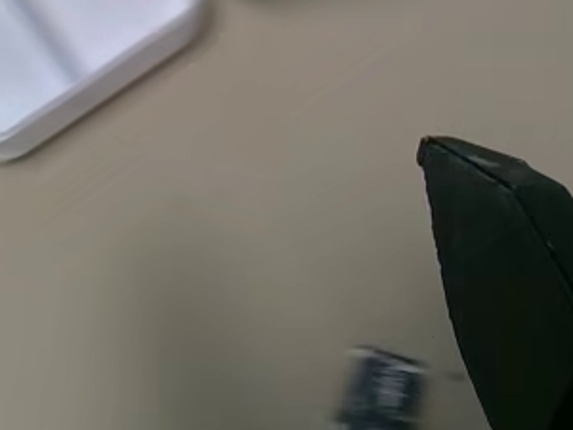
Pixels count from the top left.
Estimate, in the real 3D scene, the distance from the spot at (568, 134) to the spot at (358, 50). In inches, please.

Approximately 2.5 in

Is the spot at (270, 425) less than 20 in from the camera?

Yes

Taking depth into account, what's the distance between the spot at (119, 356) and the spot at (270, 425) in inches?

Approximately 1.7 in

